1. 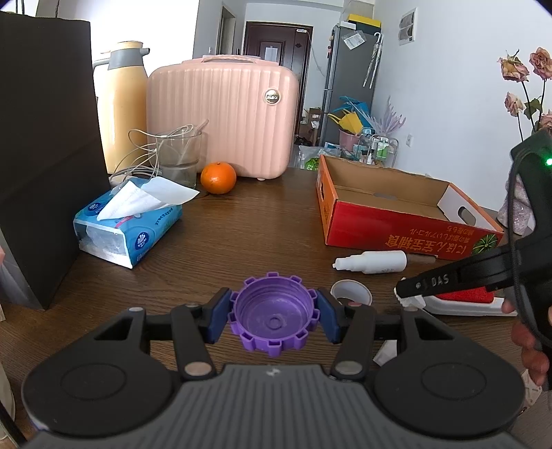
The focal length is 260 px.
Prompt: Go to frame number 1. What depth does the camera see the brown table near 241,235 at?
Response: Around 35.6 cm.

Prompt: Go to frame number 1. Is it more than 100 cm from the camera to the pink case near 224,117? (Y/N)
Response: N

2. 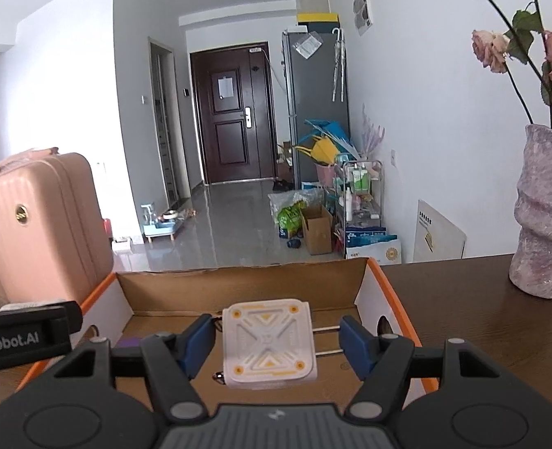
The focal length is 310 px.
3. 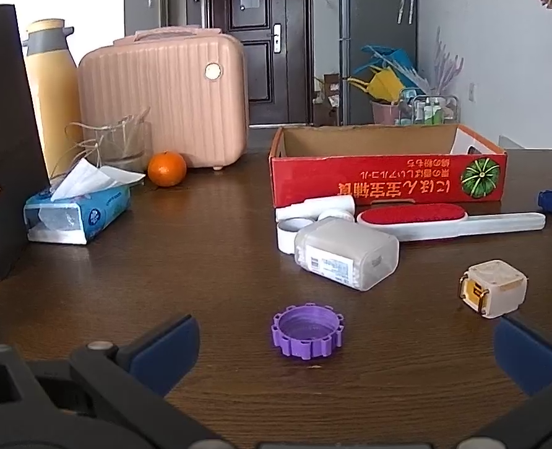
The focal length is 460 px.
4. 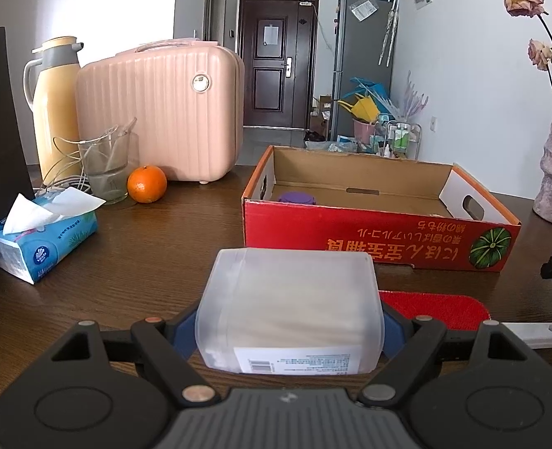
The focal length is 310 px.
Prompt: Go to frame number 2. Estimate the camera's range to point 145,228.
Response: Estimated at 268.1 cm.

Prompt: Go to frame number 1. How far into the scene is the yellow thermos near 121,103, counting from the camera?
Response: Estimated at 43.1 cm.

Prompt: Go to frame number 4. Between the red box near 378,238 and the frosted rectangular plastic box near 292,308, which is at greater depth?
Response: Probably the red box.

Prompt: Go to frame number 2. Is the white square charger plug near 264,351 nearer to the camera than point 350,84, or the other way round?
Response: The white square charger plug near 264,351, it seems.

